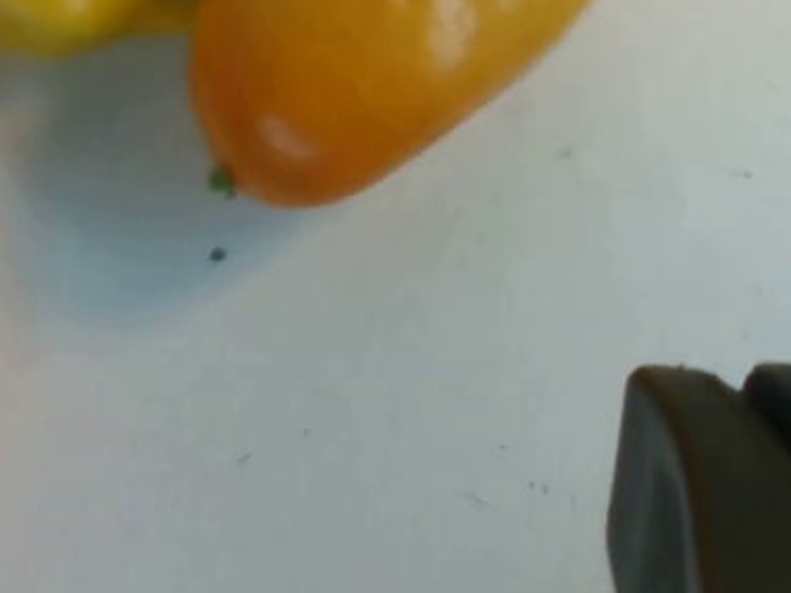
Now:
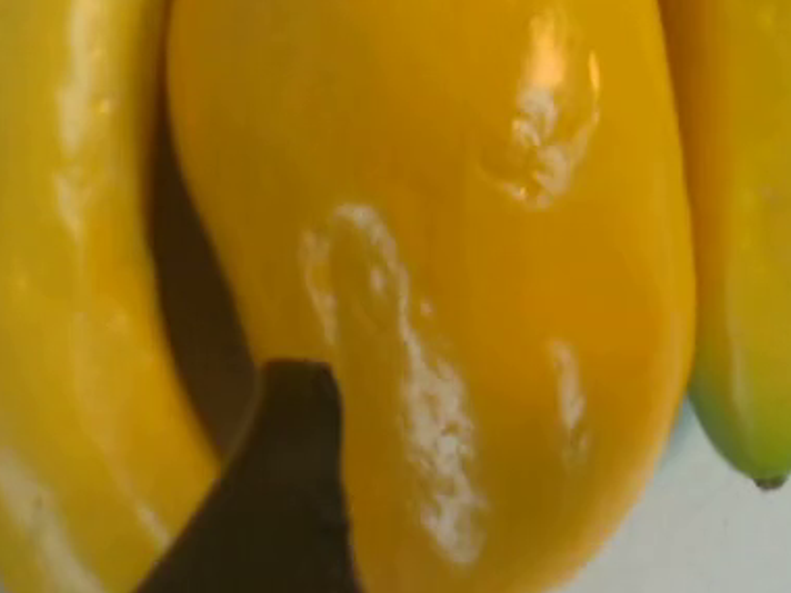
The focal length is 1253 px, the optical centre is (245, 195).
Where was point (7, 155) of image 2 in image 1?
out of view
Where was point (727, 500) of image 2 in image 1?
out of view
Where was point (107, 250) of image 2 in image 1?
out of view
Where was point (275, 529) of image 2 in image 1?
on the gripper
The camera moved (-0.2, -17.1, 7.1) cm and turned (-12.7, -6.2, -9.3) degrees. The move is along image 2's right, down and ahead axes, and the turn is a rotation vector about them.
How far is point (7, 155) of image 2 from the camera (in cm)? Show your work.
Same point in image 1: out of view, so can't triangulate
Depth ≈ 16.2 cm
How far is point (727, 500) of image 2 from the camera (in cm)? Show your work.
Same point in image 1: out of view, so can't triangulate
Depth ≈ 20.5 cm
